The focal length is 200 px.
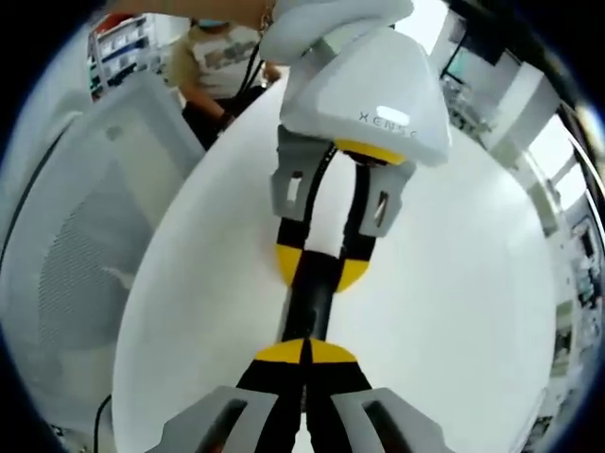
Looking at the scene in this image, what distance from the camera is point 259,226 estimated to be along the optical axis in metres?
0.21

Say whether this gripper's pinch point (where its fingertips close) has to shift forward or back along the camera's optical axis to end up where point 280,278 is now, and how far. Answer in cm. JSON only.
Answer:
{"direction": "forward", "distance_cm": 6.1}

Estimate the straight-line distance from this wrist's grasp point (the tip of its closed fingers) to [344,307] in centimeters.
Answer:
6.5

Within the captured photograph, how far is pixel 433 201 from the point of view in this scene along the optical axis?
0.27 meters

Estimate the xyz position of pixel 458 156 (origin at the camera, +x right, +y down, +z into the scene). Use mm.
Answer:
(389, -219, 358)

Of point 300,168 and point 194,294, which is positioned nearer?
point 300,168

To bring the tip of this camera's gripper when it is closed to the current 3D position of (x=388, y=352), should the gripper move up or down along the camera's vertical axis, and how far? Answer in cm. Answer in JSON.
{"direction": "down", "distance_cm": 5.8}

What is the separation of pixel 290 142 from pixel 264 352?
12.1 centimetres

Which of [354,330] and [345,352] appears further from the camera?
[354,330]

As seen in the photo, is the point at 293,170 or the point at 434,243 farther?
the point at 434,243

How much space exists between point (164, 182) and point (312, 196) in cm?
23.4

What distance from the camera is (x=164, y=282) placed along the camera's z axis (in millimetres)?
169

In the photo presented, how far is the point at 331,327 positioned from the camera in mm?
176

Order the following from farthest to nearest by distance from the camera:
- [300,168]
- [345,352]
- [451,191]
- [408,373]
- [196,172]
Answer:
1. [451,191]
2. [196,172]
3. [408,373]
4. [300,168]
5. [345,352]

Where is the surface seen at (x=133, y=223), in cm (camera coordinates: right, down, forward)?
(-22.0, -2.5, 18.9)

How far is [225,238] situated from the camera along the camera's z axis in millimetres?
197

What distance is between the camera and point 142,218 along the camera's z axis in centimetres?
20.3

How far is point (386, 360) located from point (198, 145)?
0.36m

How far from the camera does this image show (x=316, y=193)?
0.14 m

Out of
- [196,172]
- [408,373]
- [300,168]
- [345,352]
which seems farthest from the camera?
[196,172]

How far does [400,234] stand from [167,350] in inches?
11.51

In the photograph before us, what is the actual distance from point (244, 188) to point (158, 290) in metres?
0.15

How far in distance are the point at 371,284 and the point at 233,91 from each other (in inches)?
39.56

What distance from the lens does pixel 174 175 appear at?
9.60 inches

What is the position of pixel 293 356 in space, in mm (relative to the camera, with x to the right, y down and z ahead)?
(-5, 53, 82)

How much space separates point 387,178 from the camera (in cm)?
11.9

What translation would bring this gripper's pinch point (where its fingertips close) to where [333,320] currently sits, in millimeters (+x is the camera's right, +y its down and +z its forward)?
(17, 19, 51)
